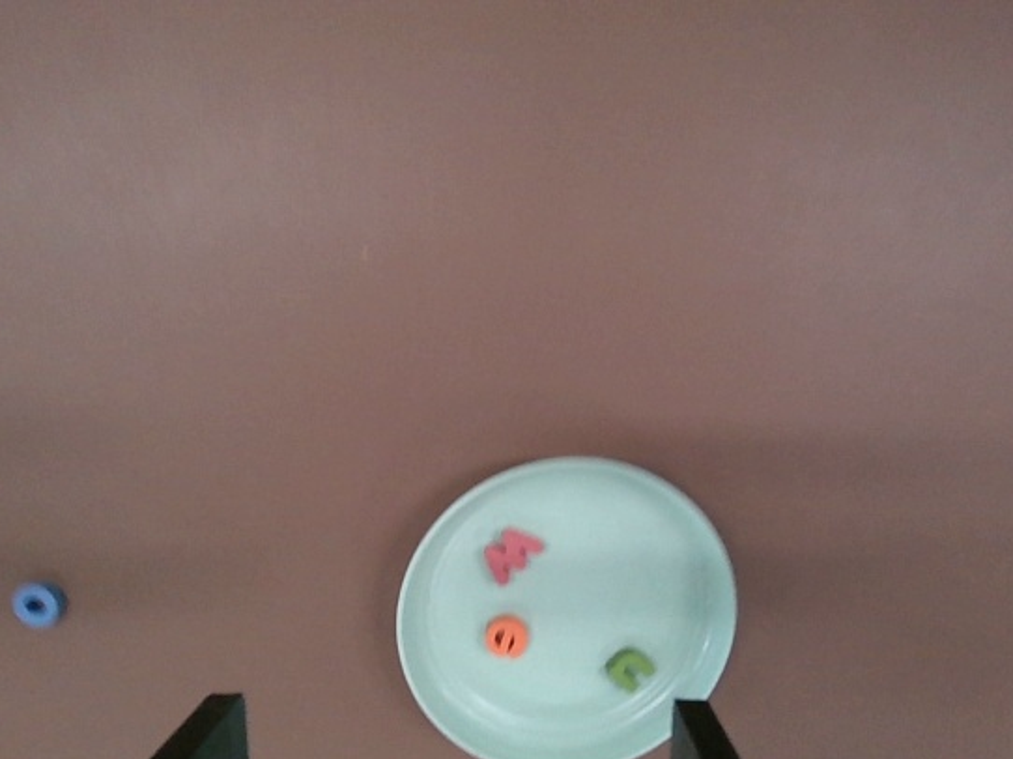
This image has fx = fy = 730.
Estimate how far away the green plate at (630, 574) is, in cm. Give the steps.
Actual size ≈ 19.7 cm
Edge pixels: (399, 616), (735, 616)
Size in the image = 735 - 399 = 336 px
Depth = focal length × actual size / size in the image = 730 × 19.7 / 336 = 42.8 cm
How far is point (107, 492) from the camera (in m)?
0.42
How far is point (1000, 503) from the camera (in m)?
0.45
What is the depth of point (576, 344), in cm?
41.2
